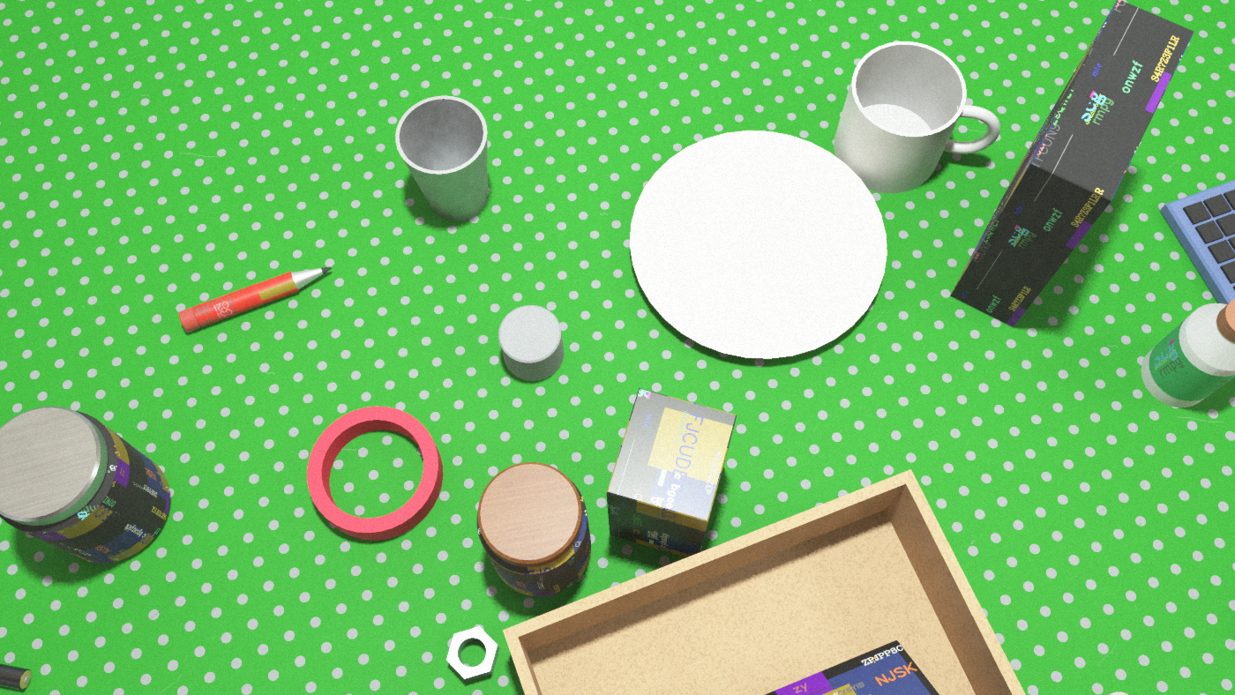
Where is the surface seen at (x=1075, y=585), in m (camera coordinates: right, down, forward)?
(0.335, 0.174, 0.833)

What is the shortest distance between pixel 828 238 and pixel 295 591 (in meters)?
0.502

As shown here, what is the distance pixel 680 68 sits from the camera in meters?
1.011

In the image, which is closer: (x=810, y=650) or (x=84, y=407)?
(x=810, y=650)

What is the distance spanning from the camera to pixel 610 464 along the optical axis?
87.2 centimetres

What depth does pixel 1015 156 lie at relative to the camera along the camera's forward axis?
3.190ft

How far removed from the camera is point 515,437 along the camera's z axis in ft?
2.892

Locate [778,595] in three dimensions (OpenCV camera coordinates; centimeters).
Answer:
(11.7, 18.1, 83.0)

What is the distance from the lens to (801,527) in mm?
787

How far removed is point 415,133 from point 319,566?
343 millimetres

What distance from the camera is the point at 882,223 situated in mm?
931

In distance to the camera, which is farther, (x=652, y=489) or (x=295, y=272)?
(x=295, y=272)

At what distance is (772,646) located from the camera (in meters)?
0.816

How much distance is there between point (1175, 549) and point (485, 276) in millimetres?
568

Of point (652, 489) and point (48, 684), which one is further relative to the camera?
point (48, 684)

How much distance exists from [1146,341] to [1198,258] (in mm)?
85

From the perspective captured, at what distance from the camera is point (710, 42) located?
102.1 centimetres
